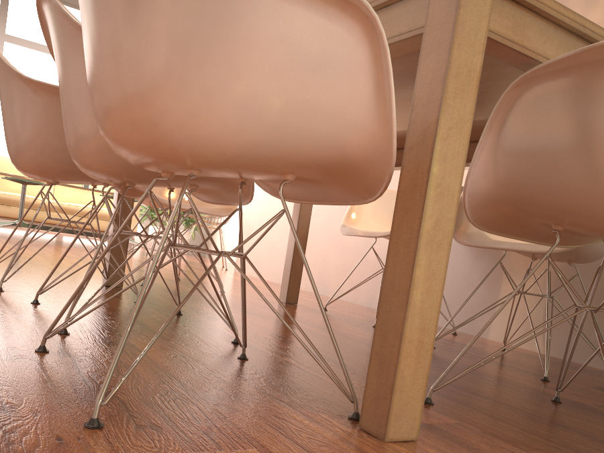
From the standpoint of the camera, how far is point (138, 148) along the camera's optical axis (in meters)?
1.02

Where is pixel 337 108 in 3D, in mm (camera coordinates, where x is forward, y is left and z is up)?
(1017, -60, 195)

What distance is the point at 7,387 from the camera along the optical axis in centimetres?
96

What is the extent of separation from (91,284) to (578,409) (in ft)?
6.64

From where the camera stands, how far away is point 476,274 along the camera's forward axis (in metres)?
3.08

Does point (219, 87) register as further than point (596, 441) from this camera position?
No

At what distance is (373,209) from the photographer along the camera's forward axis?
3260mm

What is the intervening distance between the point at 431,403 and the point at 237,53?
0.85 m

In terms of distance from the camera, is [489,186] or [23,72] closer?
[489,186]

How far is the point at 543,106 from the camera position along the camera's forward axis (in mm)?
1153

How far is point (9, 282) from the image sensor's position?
7.46ft

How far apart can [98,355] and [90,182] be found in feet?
3.77

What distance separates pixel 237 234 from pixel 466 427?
6242mm

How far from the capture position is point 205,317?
2.14m

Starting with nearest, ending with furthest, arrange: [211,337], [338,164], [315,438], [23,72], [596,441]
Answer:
[315,438], [338,164], [596,441], [211,337], [23,72]

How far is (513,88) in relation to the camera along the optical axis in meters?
1.18

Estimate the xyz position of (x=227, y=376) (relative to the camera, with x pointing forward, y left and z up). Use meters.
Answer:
(1.27, 0.16, -0.33)

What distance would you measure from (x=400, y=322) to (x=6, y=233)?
6.05 meters

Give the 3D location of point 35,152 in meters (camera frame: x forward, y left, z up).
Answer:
(2.13, 0.94, 0.26)

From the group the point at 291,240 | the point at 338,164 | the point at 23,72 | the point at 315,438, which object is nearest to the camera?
the point at 315,438

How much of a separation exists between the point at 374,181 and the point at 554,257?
54.7 inches

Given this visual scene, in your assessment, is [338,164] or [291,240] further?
[291,240]

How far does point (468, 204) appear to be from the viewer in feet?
4.26
